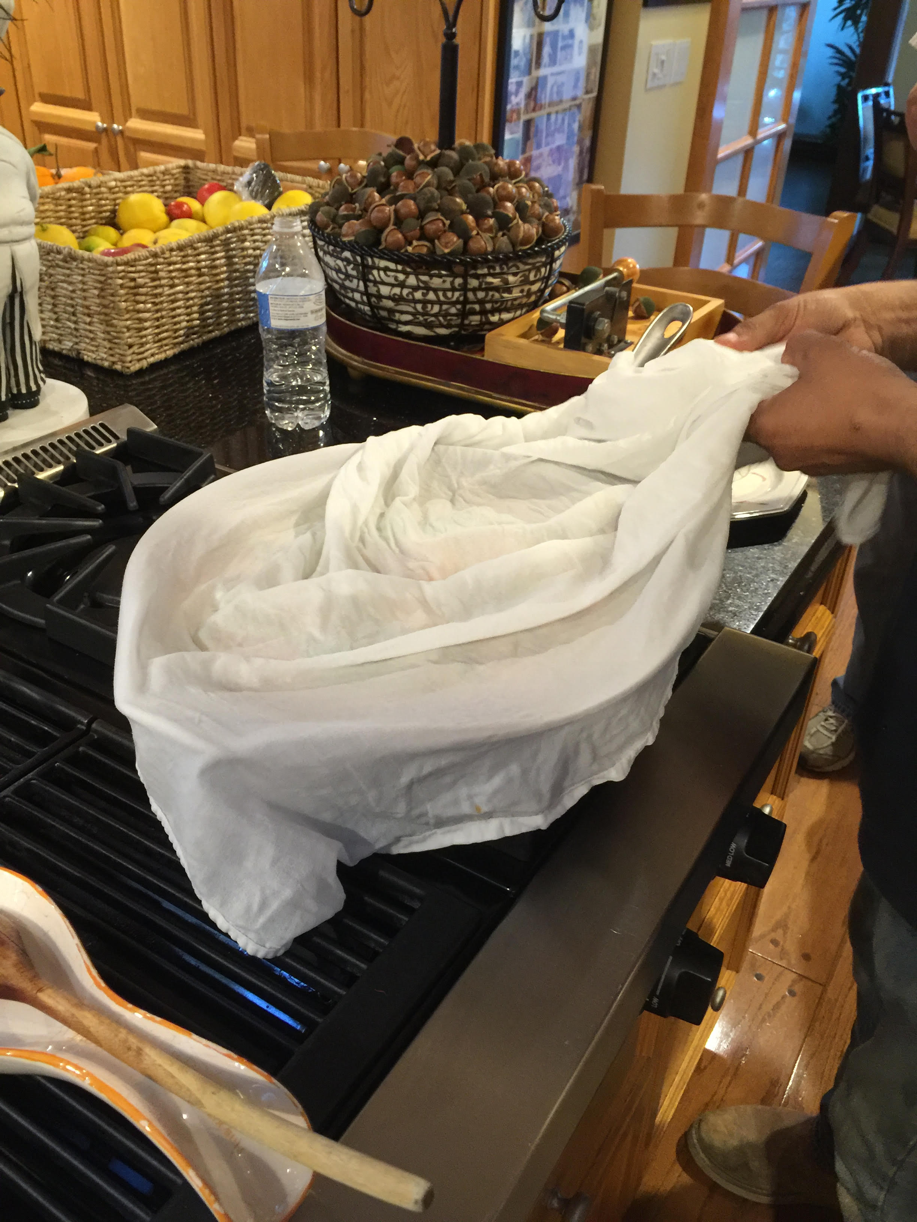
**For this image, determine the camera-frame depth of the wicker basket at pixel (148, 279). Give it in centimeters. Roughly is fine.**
Looks like 144 centimeters.

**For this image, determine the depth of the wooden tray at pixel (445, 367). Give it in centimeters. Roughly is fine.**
Looks like 146 centimeters.

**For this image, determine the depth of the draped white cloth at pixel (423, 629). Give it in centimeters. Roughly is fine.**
Looks like 90 centimeters.

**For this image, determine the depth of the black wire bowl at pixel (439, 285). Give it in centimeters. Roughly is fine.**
Looks like 143 centimeters.

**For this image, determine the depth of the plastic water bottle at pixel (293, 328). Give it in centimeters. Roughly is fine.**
Looks like 137 centimeters.

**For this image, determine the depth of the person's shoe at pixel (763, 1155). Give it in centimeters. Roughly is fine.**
Looks like 147 centimeters.

